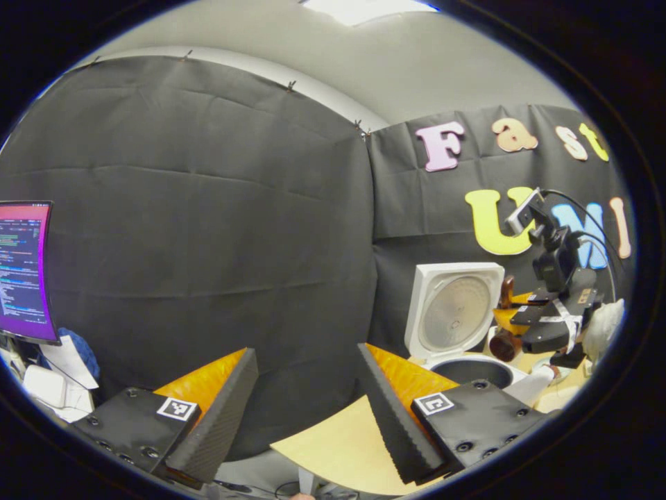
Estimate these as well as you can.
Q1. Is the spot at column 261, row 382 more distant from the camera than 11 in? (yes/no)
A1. yes

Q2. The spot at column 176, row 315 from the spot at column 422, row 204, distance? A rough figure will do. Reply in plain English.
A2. About 45 in.

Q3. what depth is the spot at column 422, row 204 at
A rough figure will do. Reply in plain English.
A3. It's roughly 41 in from the lens.

